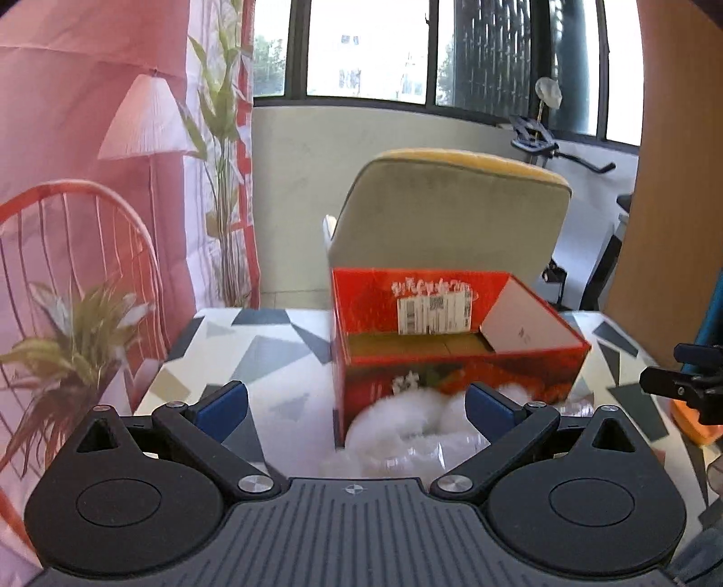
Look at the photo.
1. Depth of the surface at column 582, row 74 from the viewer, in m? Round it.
Depth: 1.25 meters.
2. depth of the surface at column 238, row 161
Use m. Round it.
The depth is 0.75 meters.
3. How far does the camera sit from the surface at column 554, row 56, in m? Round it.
Maybe 1.41 meters.
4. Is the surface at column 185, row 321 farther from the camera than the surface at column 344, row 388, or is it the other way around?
The farther one is the surface at column 185, row 321.
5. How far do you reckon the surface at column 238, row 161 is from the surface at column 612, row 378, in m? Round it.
Approximately 0.95 meters.
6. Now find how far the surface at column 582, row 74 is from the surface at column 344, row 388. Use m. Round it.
It's about 2.13 meters.
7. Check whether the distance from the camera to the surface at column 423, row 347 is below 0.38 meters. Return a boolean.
False
